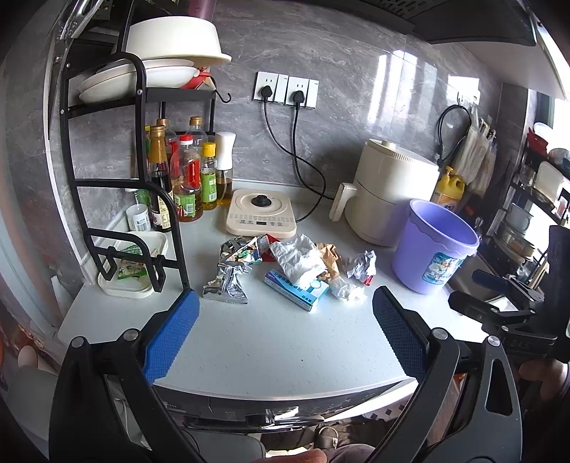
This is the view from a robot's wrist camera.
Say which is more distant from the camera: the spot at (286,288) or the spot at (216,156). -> It would be the spot at (216,156).
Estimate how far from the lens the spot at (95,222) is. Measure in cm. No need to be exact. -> About 32 cm.
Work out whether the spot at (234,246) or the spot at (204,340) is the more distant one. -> The spot at (234,246), it's more distant.
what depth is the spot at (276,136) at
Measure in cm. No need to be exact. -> Roughly 61 cm.
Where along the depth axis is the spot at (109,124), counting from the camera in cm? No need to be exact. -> I'd say 30 cm.
